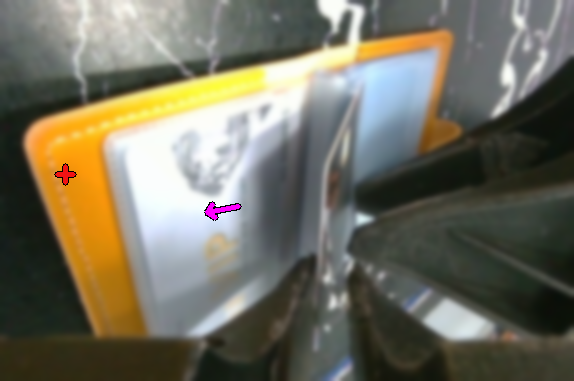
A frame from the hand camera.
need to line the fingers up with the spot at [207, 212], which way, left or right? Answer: Confirmed: left.
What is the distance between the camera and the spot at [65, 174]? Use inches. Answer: It's about 3.2 inches away.
